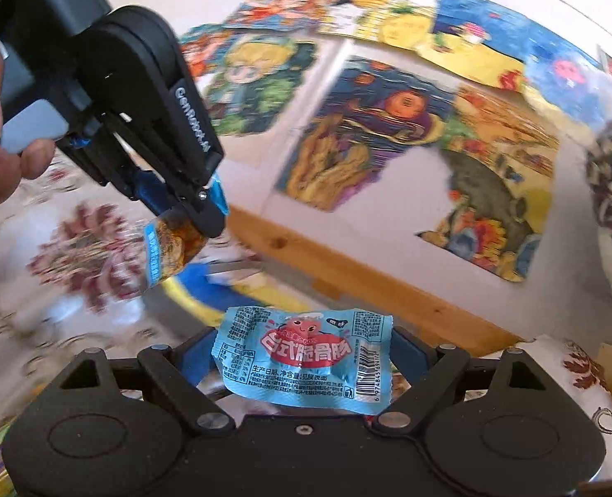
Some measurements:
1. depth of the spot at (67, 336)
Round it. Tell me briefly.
23cm or so.
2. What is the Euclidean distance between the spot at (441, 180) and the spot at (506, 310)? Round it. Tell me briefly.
Around 28cm, point to point.
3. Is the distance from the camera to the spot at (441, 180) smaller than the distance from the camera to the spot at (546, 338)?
no
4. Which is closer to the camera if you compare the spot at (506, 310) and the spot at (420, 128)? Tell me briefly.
The spot at (506, 310) is the nearer one.
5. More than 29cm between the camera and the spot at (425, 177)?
yes
